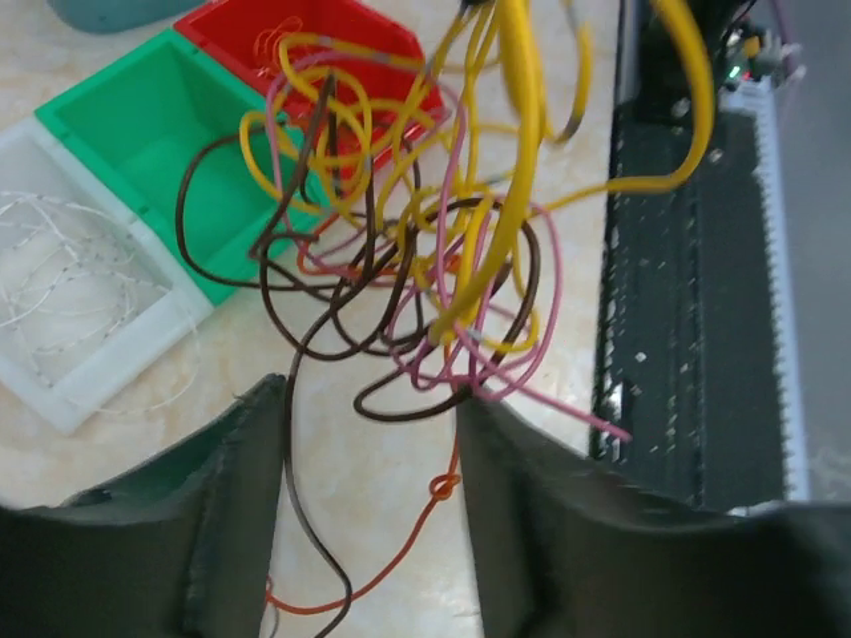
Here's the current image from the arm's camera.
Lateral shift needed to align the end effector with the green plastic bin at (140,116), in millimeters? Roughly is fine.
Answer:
Left 183 mm
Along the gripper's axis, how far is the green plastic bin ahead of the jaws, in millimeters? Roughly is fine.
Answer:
~331 mm
